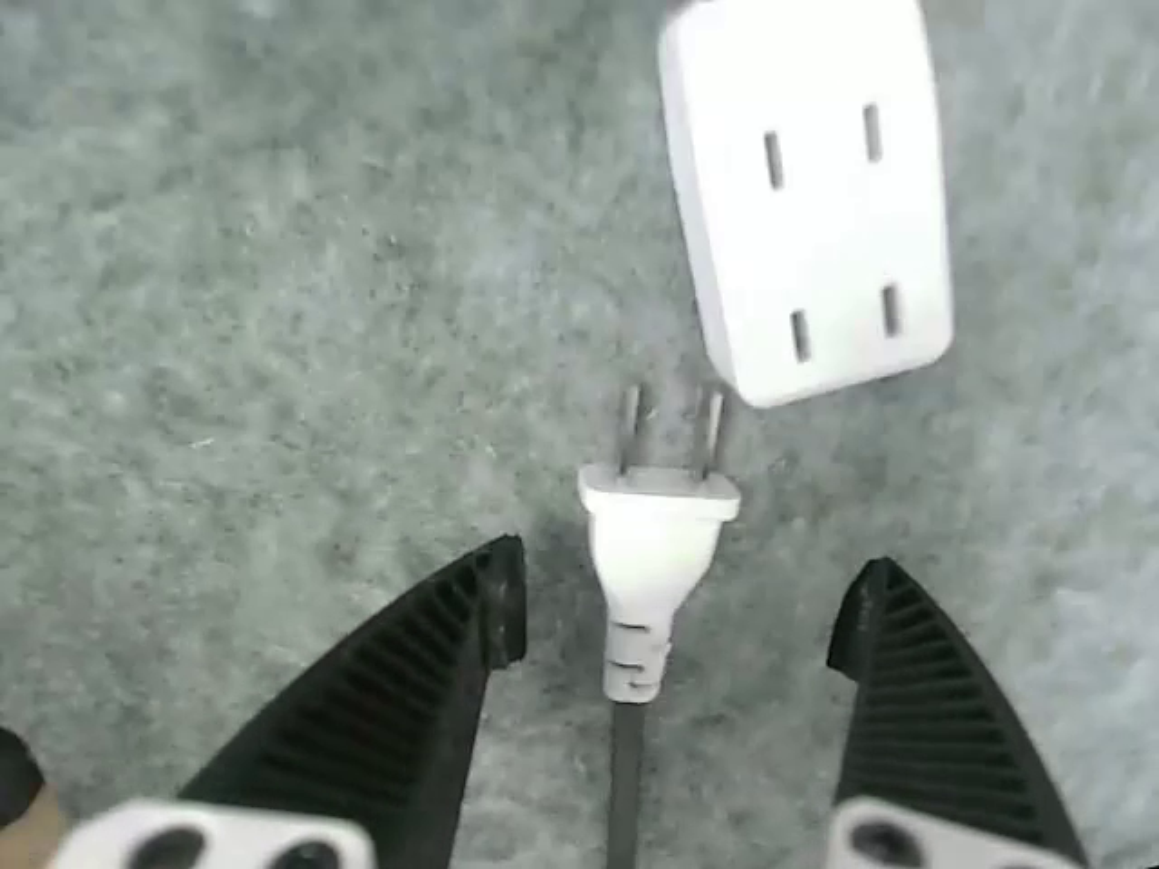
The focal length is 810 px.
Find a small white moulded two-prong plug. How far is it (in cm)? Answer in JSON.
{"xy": [654, 516], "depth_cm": 12.7}
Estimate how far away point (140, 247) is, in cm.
11.3
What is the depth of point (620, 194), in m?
0.116
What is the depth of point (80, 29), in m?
0.102
